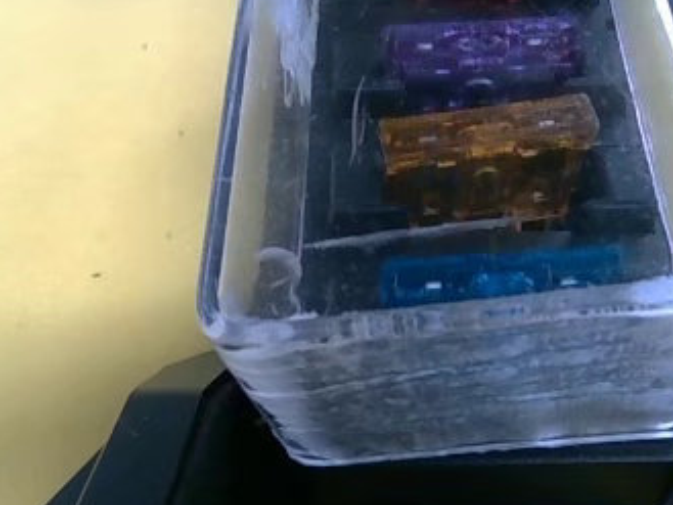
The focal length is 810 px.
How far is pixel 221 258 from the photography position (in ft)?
0.21

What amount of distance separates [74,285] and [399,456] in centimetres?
6.4

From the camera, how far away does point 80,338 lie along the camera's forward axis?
109 millimetres

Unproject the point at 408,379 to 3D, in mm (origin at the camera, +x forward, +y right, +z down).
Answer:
(61, 5, 10)

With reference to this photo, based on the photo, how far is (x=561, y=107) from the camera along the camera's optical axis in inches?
3.25

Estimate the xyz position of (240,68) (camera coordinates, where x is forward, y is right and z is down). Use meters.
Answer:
(0.081, -0.009, -0.018)

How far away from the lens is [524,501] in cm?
7.3

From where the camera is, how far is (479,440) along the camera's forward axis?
0.07 meters

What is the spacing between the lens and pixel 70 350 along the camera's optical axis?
10.8 centimetres

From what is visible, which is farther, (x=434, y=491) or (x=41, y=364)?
(x=41, y=364)

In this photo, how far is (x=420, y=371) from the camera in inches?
2.37

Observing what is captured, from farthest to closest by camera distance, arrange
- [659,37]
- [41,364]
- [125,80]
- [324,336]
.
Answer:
[125,80] → [41,364] → [659,37] → [324,336]

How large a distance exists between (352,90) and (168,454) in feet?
0.15

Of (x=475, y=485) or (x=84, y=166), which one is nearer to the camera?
(x=475, y=485)

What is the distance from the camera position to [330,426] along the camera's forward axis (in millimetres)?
66

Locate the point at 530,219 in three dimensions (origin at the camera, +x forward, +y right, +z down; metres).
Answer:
(0.074, 0.018, -0.003)

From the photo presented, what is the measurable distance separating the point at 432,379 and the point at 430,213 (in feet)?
0.07

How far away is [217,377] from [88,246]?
52 mm

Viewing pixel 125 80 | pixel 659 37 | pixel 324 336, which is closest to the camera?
pixel 324 336

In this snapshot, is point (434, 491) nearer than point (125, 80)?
Yes

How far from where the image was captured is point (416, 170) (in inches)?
3.17

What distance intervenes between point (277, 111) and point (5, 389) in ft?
0.18

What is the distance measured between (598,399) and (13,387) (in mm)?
77
